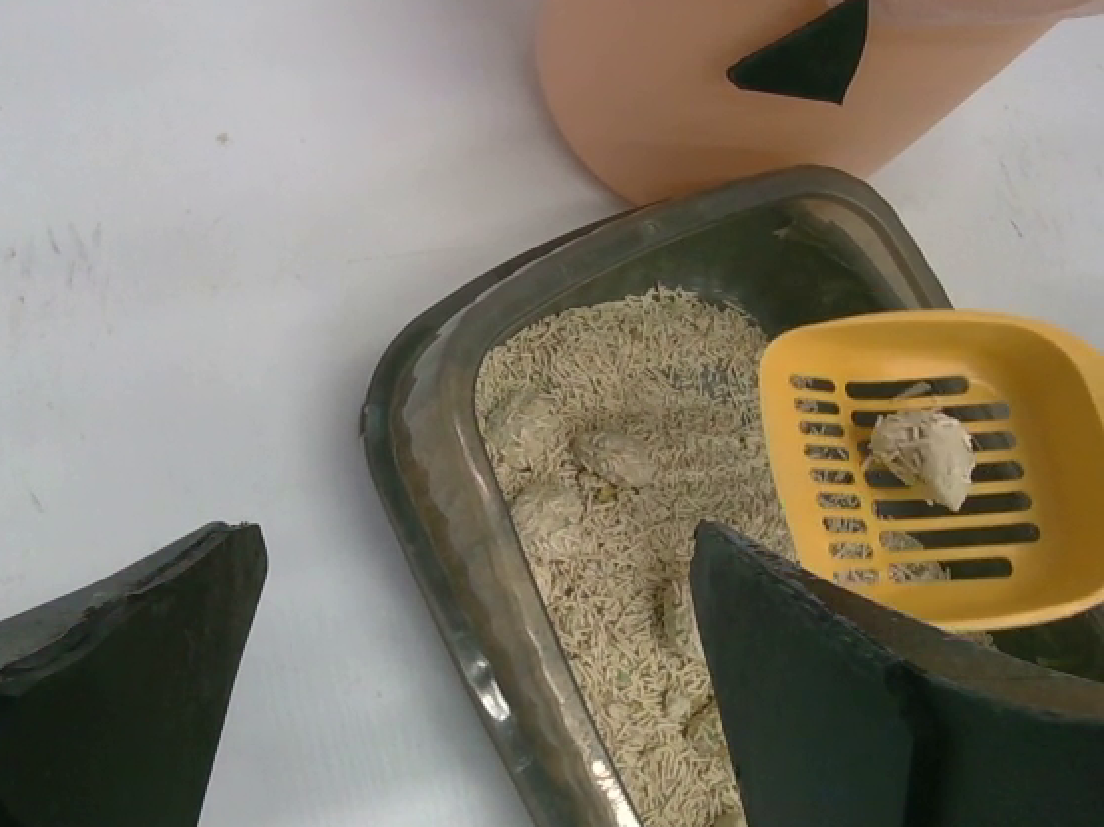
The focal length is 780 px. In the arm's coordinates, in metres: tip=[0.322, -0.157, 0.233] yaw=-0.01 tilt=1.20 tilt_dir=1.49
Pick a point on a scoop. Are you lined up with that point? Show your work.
Scoop: at (1013, 559)
Spot straight below the gripper: (384, 628)
Offset right in the picture ≈ 0.188 m
Offset up in the picture ≈ 0.014 m
Picture right, in the arm's axes = (cos(yaw), sin(yaw)) = (cos(-0.01), sin(-0.01)) = (1.000, -0.010)
Picture up, in the arm's axes = (-sin(yaw), cos(yaw)) = (0.010, 1.000)
Move = offset right · picture right + offset up · picture up = 0.188 · (1.000, -0.010) + 0.014 · (0.010, 1.000) = (0.188, 0.012) m
Goal = tip + move = (0.322, -0.157) + (0.188, 0.012) = (0.510, -0.145) m
Distance to move = √(0.188² + 0.012²) = 0.188 m
Lined up (within 0.02 m)? 0.188 ≥ 0.02, so no
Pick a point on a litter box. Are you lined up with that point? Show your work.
Litter box: at (796, 247)
Spot straight below the gripper: (384, 628)
Offset right in the picture ≈ 0.187 m
Offset up in the picture ≈ 0.180 m
Picture right, in the arm's axes = (cos(yaw), sin(yaw)) = (cos(-0.01), sin(-0.01)) = (1.000, -0.010)
Picture up, in the arm's axes = (-sin(yaw), cos(yaw)) = (0.010, 1.000)
Move = offset right · picture right + offset up · picture up = 0.187 · (1.000, -0.010) + 0.180 · (0.010, 1.000) = (0.189, 0.178) m
Goal = tip + move = (0.322, -0.157) + (0.189, 0.178) = (0.511, 0.021) m
Distance to move = √(0.189² + 0.178²) = 0.260 m
Lined up (within 0.02 m)? 0.260 ≥ 0.02, so no
